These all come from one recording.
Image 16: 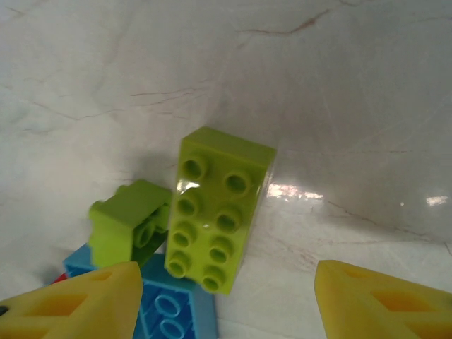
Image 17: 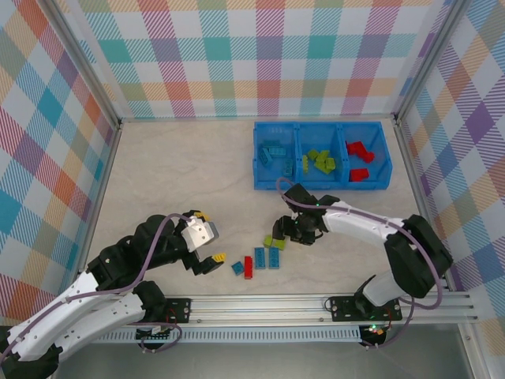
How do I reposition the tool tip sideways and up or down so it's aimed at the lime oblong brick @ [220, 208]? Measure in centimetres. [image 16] 0.2 cm left, 1.5 cm up.
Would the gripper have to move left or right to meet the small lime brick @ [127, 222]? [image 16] Left.
